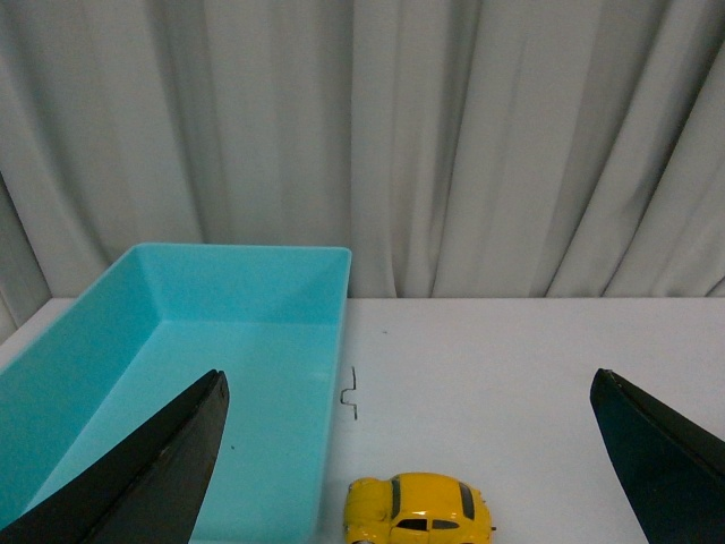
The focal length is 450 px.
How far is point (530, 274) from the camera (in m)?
0.58
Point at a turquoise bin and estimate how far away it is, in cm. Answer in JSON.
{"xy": [170, 340], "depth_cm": 51.6}
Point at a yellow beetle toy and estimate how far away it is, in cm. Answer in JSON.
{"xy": [418, 508], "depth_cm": 30.4}
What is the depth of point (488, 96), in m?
0.44
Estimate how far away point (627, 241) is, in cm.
56.2
